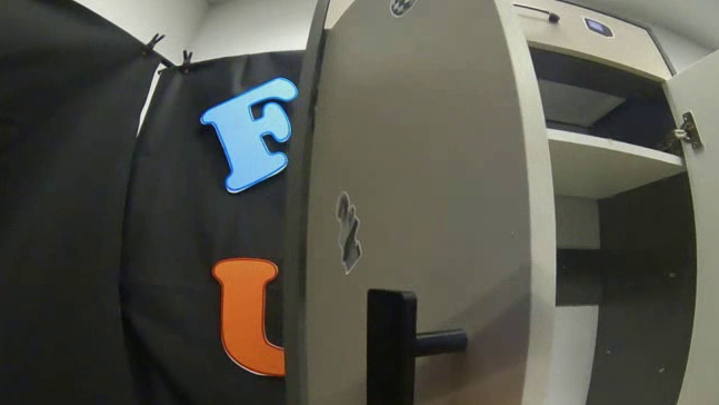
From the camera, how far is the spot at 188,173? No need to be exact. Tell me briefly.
I'd estimate 79 cm.

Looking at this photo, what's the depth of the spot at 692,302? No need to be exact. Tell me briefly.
It's 29 cm away.

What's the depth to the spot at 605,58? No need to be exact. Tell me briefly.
The spot at 605,58 sits about 33 cm away.

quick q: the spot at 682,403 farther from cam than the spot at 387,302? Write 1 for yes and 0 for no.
1

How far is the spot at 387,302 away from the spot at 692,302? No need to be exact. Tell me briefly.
My estimate is 46 cm.

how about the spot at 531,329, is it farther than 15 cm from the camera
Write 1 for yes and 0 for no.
0

